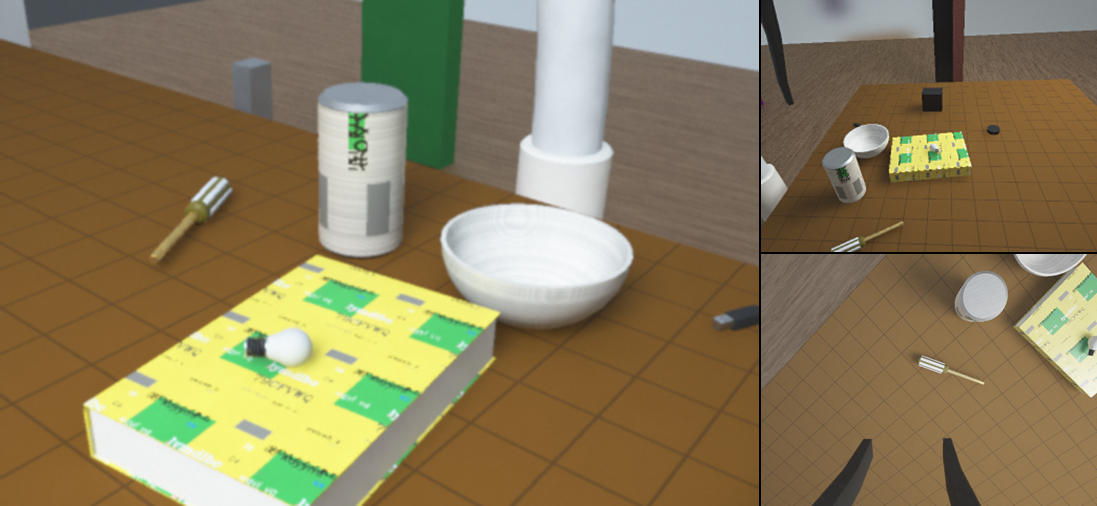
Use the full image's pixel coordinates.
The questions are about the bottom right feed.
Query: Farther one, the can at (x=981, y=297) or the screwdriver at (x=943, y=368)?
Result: the screwdriver
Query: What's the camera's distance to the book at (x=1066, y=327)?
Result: 37.5 cm
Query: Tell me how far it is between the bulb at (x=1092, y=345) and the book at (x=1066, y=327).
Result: 5.3 cm
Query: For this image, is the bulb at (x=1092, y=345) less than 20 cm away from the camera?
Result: no
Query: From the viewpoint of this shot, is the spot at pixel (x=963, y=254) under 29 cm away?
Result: no
